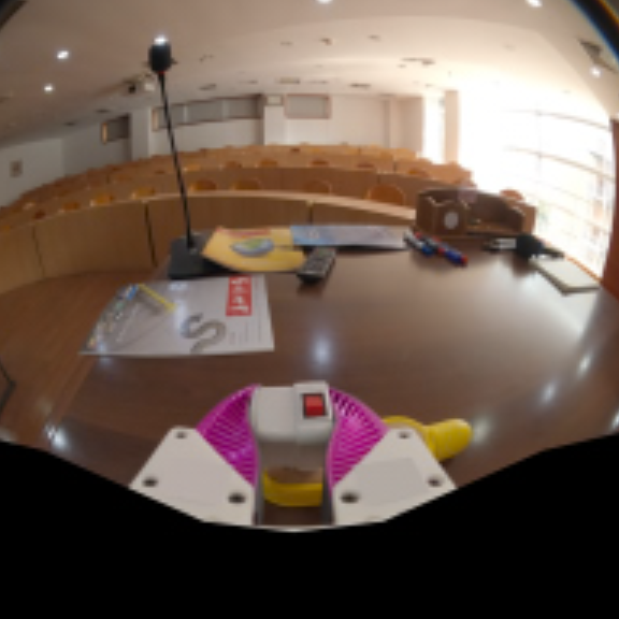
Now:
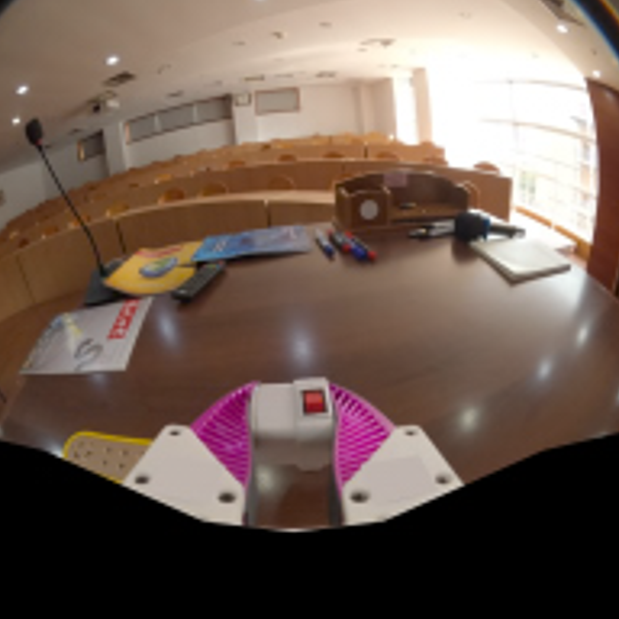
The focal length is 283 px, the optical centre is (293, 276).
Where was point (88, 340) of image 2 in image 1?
[197, 315]
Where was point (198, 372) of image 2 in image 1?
[370, 349]
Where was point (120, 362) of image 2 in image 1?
[264, 342]
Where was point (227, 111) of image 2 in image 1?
[257, 110]
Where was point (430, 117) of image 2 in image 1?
[457, 139]
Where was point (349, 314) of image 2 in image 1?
[472, 304]
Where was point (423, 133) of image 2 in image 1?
[450, 154]
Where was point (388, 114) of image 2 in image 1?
[416, 131]
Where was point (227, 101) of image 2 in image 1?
[258, 100]
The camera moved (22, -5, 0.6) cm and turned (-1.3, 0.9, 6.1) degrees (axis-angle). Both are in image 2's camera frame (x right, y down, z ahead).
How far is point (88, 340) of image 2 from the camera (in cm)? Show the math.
Match in image 1: (197, 315)
Lens distortion: too large to triangulate
Estimated depth ~ 39.3 cm
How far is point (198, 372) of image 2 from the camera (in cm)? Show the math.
Match in image 1: (370, 349)
Lens distortion: too large to triangulate
Estimated depth ~ 33.2 cm
